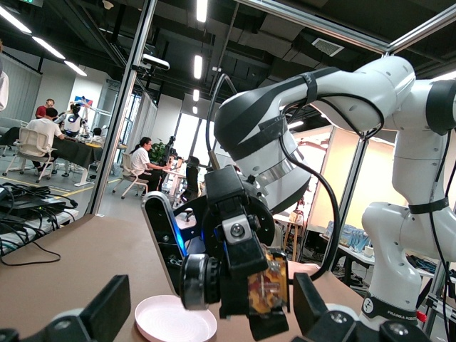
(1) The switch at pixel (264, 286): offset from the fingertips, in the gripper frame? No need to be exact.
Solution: 0.04 meters right, 0.03 meters down, 0.05 meters forward
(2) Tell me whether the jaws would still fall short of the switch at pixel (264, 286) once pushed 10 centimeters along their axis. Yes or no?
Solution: No
